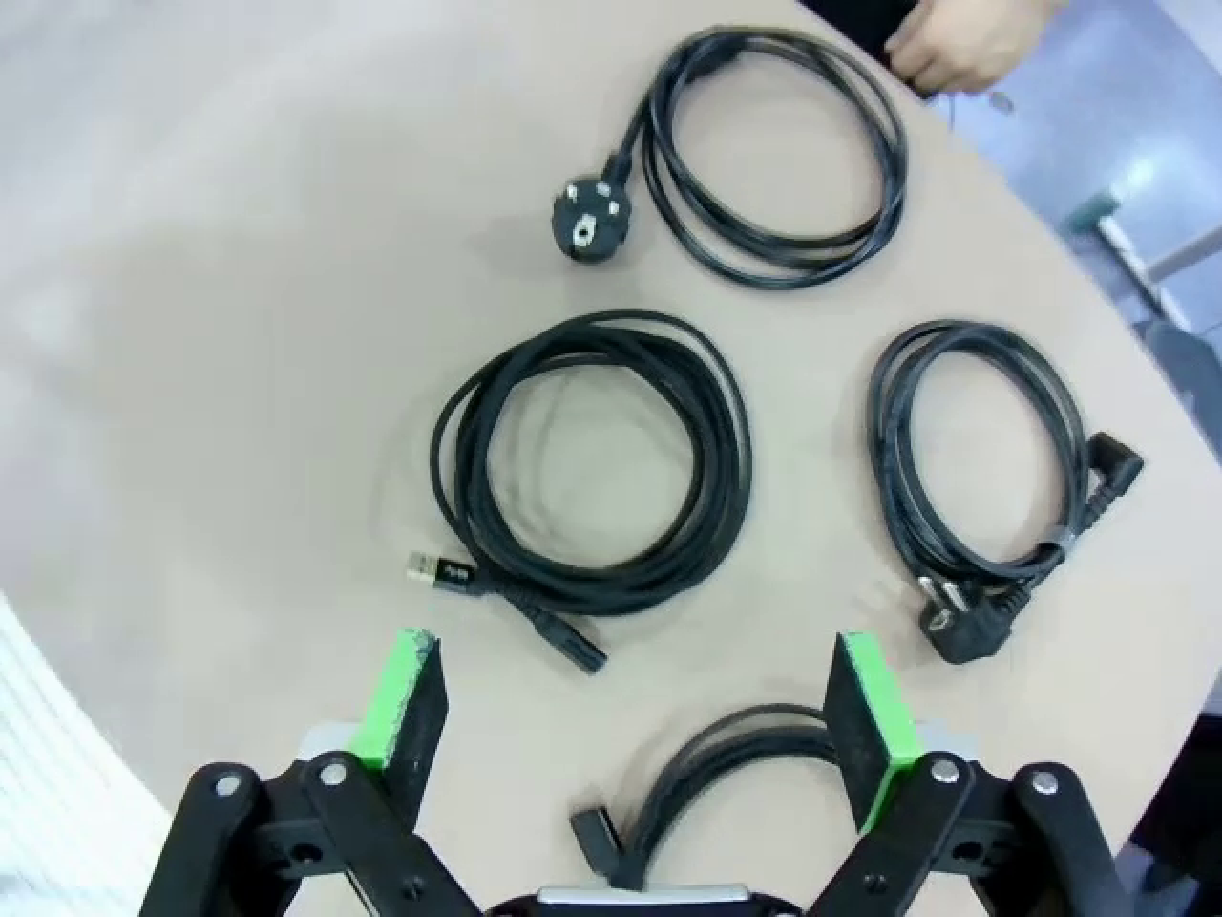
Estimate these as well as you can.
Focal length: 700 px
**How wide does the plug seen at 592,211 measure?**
roughly 0.034 m

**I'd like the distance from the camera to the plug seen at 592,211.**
roughly 0.291 m

